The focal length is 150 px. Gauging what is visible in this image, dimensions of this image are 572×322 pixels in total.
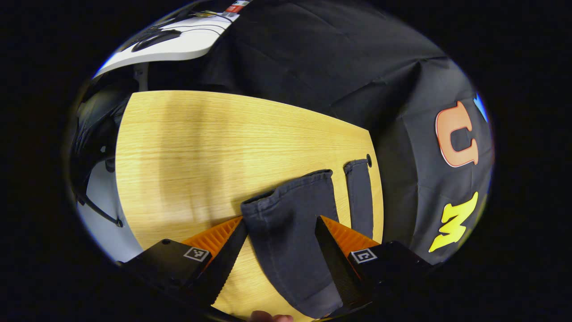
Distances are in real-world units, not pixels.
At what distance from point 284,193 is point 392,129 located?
1.993ft

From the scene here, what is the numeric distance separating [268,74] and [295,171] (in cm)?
56.6

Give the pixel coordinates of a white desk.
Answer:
(178, 44)

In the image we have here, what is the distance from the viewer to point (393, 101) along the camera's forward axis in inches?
17.66

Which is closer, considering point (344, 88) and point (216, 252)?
point (216, 252)

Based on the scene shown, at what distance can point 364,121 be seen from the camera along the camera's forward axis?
1.948 feet

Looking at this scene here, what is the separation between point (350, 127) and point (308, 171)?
10.83 inches

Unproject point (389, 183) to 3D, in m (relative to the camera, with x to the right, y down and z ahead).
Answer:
(0.473, 0.100, 0.517)

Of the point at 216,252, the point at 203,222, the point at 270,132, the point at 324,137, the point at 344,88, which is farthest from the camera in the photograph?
the point at 344,88

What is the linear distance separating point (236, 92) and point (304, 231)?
74.2 centimetres

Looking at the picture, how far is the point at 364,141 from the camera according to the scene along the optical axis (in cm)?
46.7

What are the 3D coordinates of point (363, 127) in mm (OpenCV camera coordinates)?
(383, -202, 606)

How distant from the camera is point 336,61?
1.322ft

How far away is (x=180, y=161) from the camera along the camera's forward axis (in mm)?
111

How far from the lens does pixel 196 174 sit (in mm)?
120

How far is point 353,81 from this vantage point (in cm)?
48.3

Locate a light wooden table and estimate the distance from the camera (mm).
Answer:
(187, 147), 118 mm

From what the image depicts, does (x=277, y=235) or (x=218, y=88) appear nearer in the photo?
(x=277, y=235)

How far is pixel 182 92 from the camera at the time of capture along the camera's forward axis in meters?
0.116
